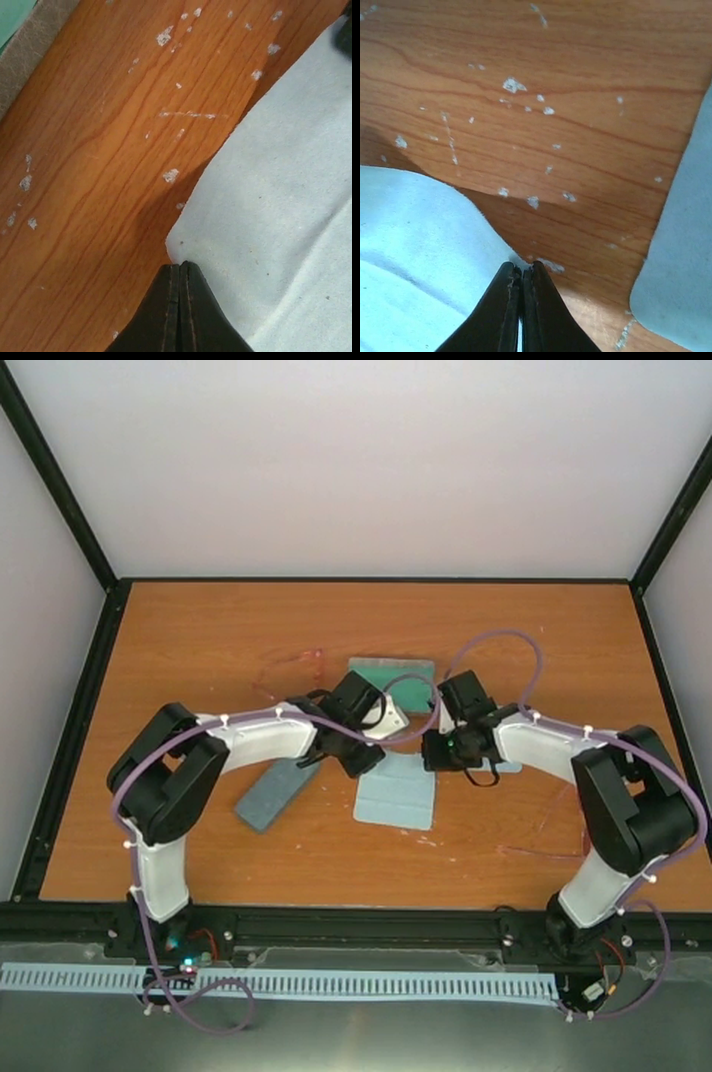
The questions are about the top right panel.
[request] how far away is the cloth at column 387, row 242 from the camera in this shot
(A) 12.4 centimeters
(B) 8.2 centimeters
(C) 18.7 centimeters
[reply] (A) 12.4 centimeters
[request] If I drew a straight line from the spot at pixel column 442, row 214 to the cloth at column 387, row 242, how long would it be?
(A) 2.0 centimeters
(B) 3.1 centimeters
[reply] (B) 3.1 centimeters
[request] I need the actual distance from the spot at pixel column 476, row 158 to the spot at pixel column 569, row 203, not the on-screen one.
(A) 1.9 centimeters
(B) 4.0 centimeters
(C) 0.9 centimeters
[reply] (B) 4.0 centimeters
